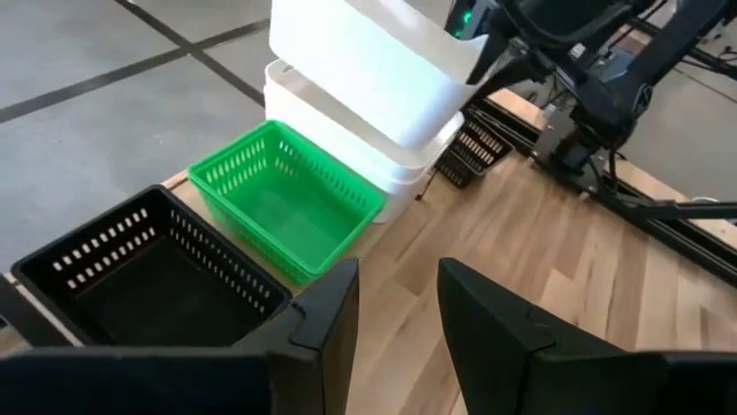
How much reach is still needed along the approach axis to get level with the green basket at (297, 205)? 31.8 centimeters.
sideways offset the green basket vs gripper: 9.8 centimeters left.
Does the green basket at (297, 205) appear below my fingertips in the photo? No.
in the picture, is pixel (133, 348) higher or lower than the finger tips Lower.
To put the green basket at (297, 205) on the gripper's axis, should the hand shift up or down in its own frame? Down.
